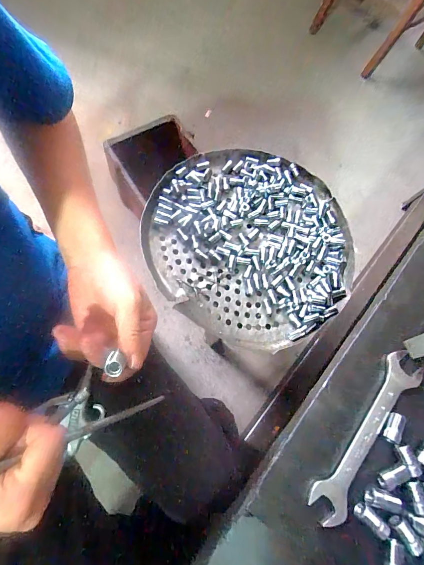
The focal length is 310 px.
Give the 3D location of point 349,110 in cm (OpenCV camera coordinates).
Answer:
(63.9, -80.3, 147.1)

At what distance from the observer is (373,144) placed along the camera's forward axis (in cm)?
149.4

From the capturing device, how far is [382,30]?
1.320 metres

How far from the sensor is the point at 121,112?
1.056 meters

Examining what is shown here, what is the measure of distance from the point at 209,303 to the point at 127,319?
0.272 m

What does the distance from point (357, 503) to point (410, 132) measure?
172.0cm

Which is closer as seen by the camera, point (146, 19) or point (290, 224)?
point (290, 224)

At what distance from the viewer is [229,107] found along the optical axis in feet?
3.786

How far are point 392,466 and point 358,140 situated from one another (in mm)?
1597

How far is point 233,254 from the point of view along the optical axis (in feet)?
1.875

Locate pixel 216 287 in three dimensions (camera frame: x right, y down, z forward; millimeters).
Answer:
(7, 9, 547)

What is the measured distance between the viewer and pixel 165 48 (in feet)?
3.219

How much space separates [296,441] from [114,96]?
1.153 m

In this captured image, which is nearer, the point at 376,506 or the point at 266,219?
the point at 376,506

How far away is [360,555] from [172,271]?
1.355 feet

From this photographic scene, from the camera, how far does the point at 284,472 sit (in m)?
0.287

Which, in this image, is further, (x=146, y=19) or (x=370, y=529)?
(x=146, y=19)

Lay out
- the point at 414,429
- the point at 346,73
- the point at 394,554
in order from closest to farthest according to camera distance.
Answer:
the point at 394,554
the point at 414,429
the point at 346,73

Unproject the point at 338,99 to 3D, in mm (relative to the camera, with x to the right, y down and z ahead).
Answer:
(578, -840, 1444)

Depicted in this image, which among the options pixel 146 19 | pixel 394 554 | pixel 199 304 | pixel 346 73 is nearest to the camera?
pixel 394 554

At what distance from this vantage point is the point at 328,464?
0.290 m

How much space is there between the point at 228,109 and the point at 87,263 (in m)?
1.091

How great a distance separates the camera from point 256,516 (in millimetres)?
269
